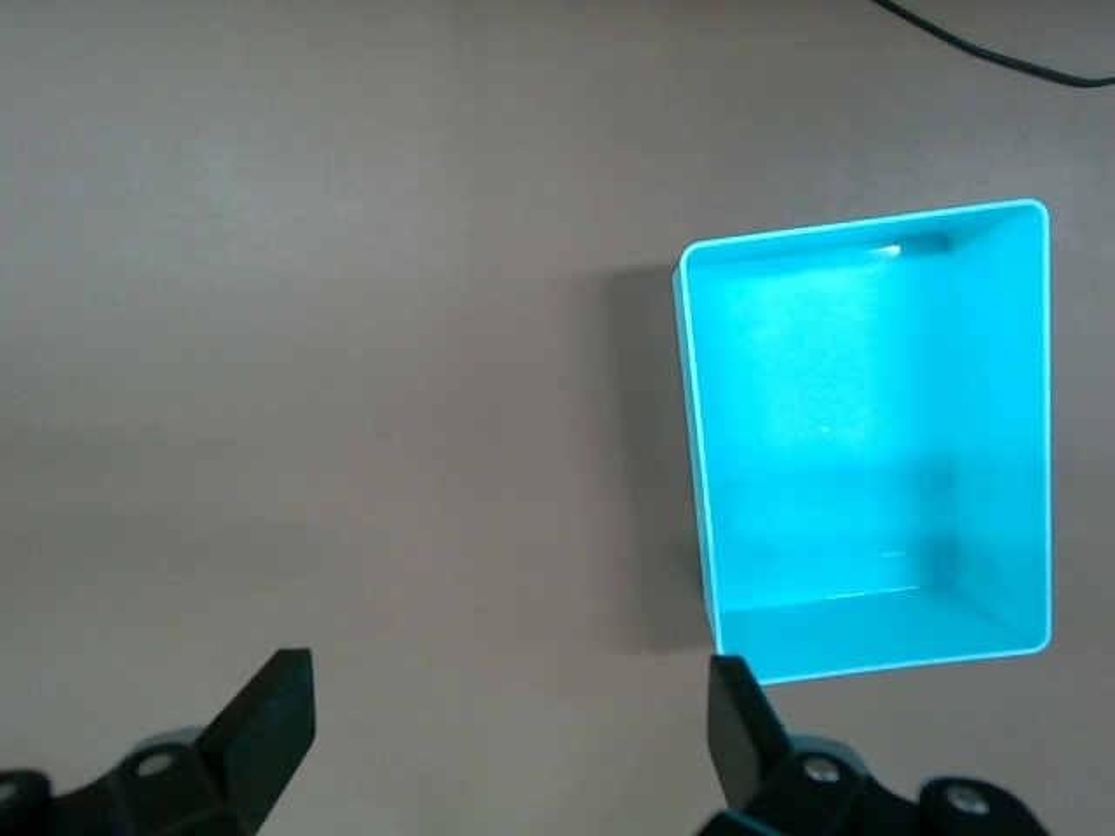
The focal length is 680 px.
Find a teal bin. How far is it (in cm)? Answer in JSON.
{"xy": [697, 436], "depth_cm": 49.0}
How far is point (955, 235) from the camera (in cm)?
52.0
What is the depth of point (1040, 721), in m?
0.60
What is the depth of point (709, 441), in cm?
56.3
